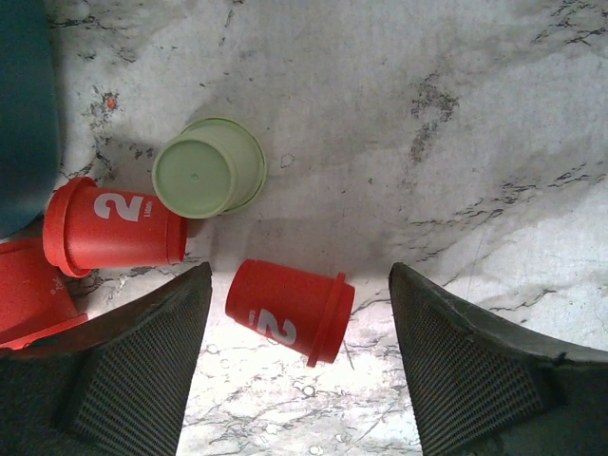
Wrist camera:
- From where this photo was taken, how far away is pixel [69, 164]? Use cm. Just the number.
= 15.0
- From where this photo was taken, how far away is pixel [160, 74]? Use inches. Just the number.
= 5.6
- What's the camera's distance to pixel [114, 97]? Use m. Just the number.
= 0.144
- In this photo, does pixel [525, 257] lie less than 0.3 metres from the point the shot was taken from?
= yes
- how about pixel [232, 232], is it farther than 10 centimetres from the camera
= yes
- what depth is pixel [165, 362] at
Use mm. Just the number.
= 101
